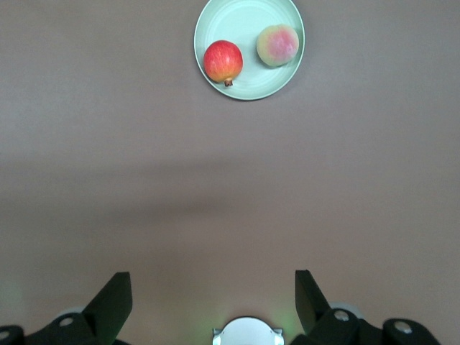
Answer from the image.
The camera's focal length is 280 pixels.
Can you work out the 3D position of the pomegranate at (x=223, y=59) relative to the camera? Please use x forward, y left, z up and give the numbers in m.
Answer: (0.530, 0.016, 0.219)
